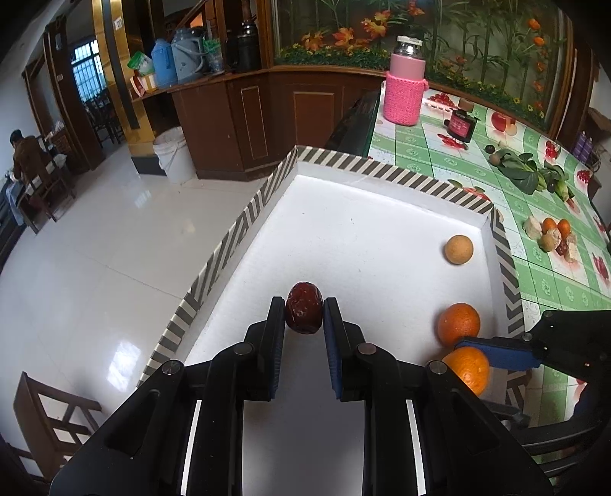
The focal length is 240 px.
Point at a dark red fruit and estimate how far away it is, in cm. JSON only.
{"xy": [304, 300], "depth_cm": 11.5}
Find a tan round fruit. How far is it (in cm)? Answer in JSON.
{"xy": [459, 247], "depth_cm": 16.7}
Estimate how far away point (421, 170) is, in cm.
29.0
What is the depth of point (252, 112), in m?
1.185
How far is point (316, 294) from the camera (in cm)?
12.0
